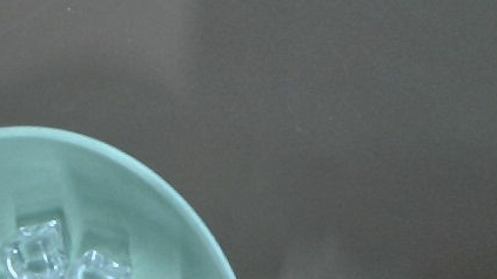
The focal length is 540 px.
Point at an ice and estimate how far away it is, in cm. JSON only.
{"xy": [35, 258], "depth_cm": 20.1}
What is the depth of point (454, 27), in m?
0.191
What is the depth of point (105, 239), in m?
0.201
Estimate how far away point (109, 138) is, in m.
0.211
